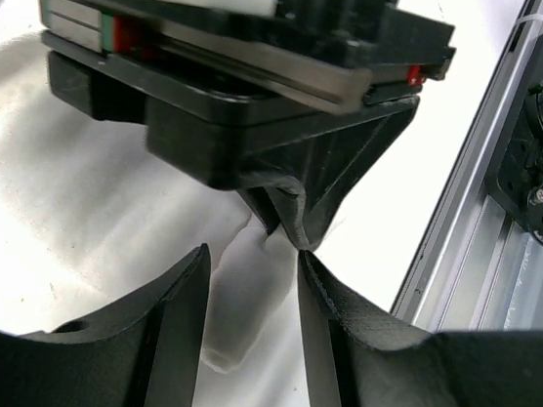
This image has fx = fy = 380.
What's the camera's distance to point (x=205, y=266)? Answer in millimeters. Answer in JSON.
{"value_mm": 136}

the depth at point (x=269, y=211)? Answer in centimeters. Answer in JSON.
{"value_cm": 16}

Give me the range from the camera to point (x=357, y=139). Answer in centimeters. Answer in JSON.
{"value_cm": 13}

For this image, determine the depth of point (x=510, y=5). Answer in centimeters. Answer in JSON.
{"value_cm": 36}

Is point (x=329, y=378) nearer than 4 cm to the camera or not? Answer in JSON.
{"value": false}

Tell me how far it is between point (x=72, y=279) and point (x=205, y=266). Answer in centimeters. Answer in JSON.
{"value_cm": 6}

